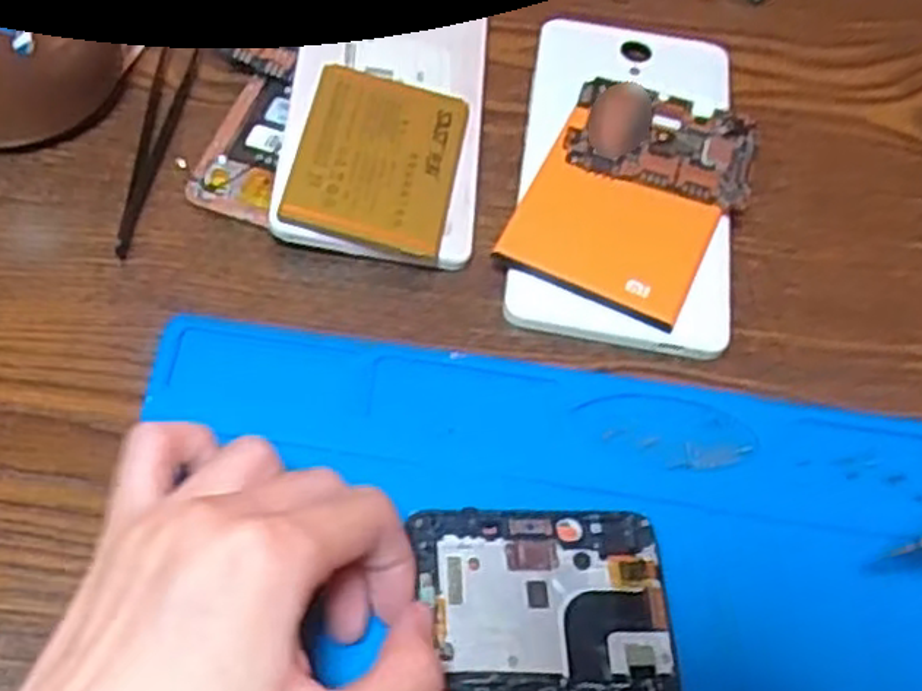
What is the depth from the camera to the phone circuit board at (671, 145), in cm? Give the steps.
Edges: (569, 128), (749, 182)
Real size across the view ≈ 6.8 cm
Apparent size = √((749 − 569)² + (182 − 128)²) = 188 px
Focal length ≈ 970 px
Depth = focal length × real size / apparent size = 970 × 6.8 / 188 = 35.1 cm
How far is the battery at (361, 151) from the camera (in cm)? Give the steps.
Edges: (401, 82), (356, 243)
Real size across the view ≈ 5.9 cm
Apparent size = √((401 − 356)² + (243 − 82)²) = 167 px
Depth = focal length × real size / apparent size = 970 × 5.9 / 167 = 34.3 cm
